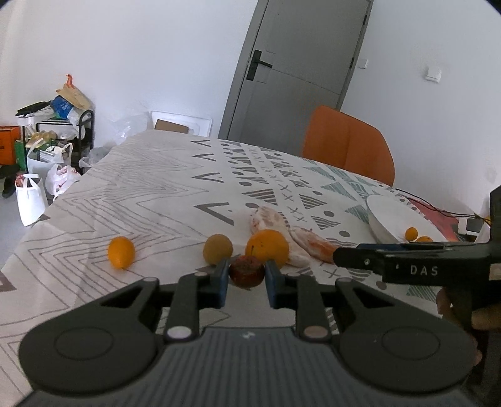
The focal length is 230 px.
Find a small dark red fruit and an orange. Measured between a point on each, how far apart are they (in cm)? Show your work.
Small dark red fruit: pixel (246, 270), depth ≈ 13.2 cm
Orange: pixel (265, 245), depth ≈ 19.4 cm
Difference in the image plane ≈ 1.6 cm
Depth difference = 19.4 - 13.2 = 6.2 cm
Straight-line distance = sqrt(difference in the image plane^2 + depth difference^2) = sqrt(1.6^2 + 6.2^2) = 6.4 cm
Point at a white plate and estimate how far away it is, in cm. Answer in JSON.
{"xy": [390, 218], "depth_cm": 36.6}
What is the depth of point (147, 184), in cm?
26.9
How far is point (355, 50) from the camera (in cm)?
141.7
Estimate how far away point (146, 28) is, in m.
1.129
